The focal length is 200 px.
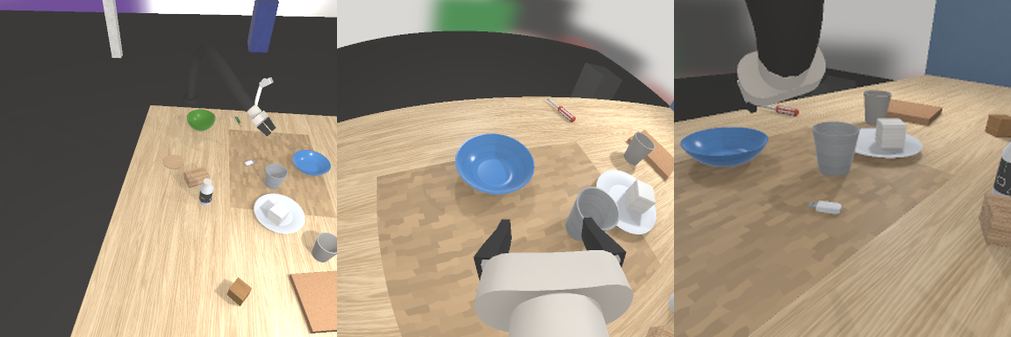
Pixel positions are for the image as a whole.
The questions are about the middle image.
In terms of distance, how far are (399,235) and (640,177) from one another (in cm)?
58.9

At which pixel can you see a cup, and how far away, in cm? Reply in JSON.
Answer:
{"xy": [594, 208], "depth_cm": 33.5}

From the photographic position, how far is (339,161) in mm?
352

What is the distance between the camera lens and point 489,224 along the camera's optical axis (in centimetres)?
32.8

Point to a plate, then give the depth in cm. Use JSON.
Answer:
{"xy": [618, 192], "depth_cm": 41.2}

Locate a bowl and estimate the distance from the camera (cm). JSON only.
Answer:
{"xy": [494, 163], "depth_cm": 41.1}

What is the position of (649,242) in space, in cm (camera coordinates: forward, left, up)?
(33.4, -30.9, -16.5)

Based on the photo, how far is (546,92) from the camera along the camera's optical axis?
6.870 ft

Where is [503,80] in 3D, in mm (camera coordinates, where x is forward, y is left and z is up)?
(2121, 44, 998)

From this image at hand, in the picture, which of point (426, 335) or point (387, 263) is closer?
point (426, 335)

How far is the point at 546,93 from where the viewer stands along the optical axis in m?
2.076

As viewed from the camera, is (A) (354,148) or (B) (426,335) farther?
(A) (354,148)

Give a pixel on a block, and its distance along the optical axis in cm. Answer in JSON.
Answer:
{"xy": [639, 197], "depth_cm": 34.4}

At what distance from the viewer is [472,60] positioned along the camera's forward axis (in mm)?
2410

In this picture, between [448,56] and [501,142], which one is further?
[448,56]

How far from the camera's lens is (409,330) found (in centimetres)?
19.6

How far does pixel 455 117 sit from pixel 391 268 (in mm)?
376

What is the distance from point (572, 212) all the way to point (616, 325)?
22.0 cm

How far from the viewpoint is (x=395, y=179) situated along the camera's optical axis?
35.3 centimetres

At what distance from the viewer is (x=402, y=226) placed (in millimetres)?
298

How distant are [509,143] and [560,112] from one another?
0.260 m

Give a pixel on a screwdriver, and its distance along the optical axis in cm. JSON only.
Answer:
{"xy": [564, 112], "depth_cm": 57.3}
